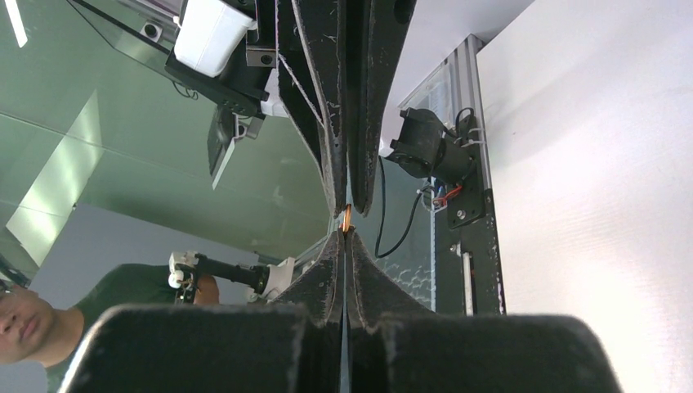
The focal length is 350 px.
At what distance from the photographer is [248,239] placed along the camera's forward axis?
202.1 cm

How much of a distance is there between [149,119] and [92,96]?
0.649 feet

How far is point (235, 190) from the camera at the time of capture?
5.586ft

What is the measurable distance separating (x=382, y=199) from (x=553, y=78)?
0.41 meters

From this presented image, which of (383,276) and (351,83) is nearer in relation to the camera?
(383,276)

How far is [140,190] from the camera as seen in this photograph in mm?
1688

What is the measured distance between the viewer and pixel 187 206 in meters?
1.79

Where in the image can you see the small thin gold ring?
[346, 218]

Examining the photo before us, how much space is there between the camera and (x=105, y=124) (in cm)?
139.2

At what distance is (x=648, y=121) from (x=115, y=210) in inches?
82.46

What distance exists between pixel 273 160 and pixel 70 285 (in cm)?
109.3

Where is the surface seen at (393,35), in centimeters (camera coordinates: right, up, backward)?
(1.7, 6.1, -13.3)

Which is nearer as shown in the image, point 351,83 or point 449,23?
point 351,83

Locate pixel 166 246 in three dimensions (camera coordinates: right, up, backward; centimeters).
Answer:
(-96.3, -25.9, -184.2)

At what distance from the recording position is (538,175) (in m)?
0.46

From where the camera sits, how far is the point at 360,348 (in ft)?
0.15

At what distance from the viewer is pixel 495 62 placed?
0.61 meters

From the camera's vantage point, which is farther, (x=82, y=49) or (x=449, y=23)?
(x=82, y=49)
